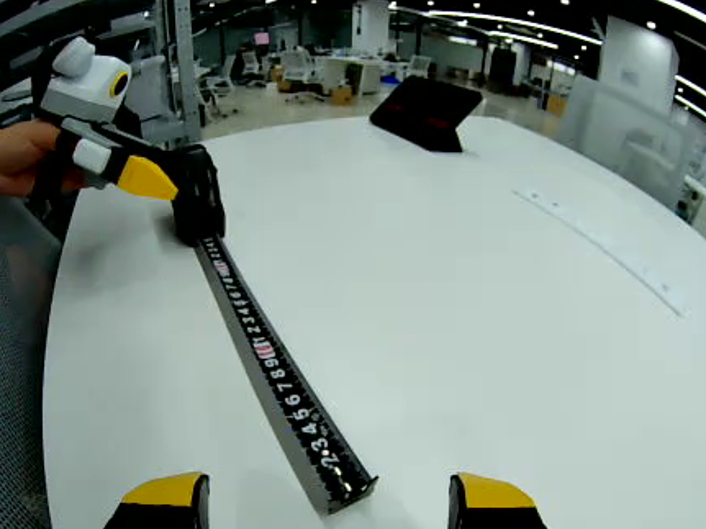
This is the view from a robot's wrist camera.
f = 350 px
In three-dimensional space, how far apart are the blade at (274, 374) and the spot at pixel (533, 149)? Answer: about 0.752 m
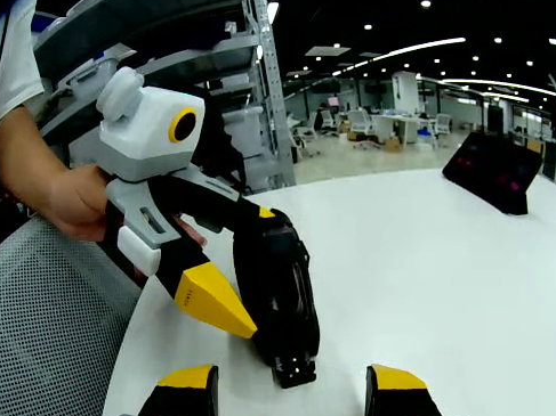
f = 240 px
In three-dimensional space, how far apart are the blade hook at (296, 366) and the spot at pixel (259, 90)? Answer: about 1.515 m
